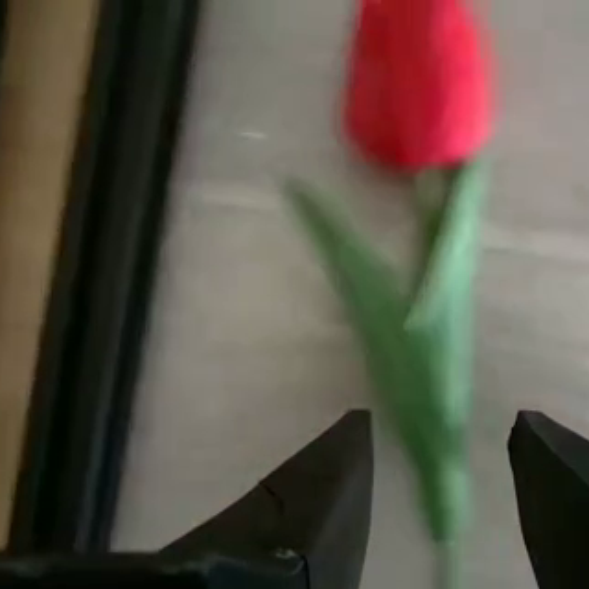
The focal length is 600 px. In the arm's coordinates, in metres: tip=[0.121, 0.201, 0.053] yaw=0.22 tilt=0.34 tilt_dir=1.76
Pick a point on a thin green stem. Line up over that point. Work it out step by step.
Thin green stem: pixel (448, 424)
Spot straight below the gripper: (412, 413)
Offset right in the image ~ 0.009 m
Offset up in the image ~ -0.003 m
Image right, in the arm's axes = (cos(yaw), sin(yaw)) = (cos(0.22), sin(0.22)) = (0.976, 0.218)
Image up, in the arm's axes = (-sin(yaw), cos(yaw)) = (-0.218, 0.976)
Move = offset right * image right + offset up * image up = 0.009 * (0.976, 0.218) + (-0.003) * (-0.218, 0.976) = (0.009, -0.001) m
Target = tip + move = (0.121, 0.201) + (0.009, -0.001) = (0.130, 0.200) m
Length of the move = sqrt(0.009**2 + (-0.001)**2) = 0.009 m
Already lined up (within 0.02 m)? 0.009 < 0.02, so yes
